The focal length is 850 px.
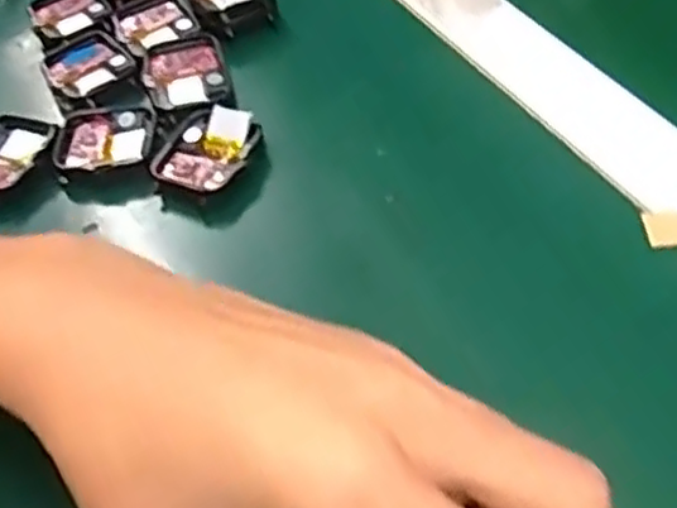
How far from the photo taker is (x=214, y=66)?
0.39 m

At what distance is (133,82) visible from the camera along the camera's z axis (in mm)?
382

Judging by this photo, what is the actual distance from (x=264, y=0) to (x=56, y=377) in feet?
0.78

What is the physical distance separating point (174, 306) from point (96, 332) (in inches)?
0.85

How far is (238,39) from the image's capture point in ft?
1.33

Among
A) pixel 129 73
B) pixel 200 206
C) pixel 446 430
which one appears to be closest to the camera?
pixel 446 430

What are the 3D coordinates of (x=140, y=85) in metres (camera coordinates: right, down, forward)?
(-0.090, -0.077, 0.379)

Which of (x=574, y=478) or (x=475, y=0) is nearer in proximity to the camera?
(x=574, y=478)

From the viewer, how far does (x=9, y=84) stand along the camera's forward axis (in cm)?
46.0

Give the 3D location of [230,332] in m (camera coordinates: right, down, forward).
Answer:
(-0.028, 0.020, 0.221)

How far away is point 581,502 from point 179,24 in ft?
0.97

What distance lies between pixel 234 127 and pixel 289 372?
0.546 ft

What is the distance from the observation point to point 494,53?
0.39 m

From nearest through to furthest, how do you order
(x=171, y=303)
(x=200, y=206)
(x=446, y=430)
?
(x=446, y=430) → (x=171, y=303) → (x=200, y=206)

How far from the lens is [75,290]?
0.759 ft

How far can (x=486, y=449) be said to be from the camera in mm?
208

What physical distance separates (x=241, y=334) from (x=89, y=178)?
0.536ft

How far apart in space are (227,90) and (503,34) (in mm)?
130

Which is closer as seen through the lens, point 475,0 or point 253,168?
point 253,168

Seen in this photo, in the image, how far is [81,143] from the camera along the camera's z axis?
36.2 cm

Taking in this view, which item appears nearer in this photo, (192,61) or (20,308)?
(20,308)

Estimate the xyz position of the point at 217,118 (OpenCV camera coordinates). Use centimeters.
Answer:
(-5.2, -5.8, 35.6)

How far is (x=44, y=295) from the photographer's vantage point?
231 millimetres
